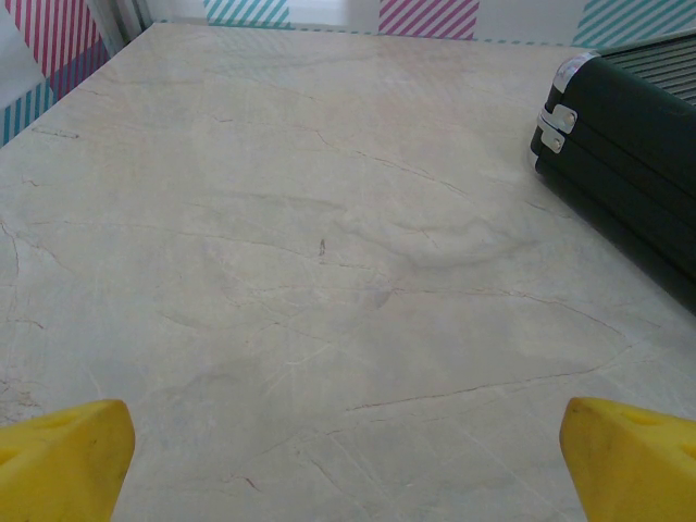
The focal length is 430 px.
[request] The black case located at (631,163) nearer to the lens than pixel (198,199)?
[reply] Yes
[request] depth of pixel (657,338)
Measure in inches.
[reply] 6.8in
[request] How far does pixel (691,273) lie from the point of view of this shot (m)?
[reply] 0.169m
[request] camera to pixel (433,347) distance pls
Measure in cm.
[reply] 17.2cm
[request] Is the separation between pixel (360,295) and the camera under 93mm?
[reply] No
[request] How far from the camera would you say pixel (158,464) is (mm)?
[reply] 144mm
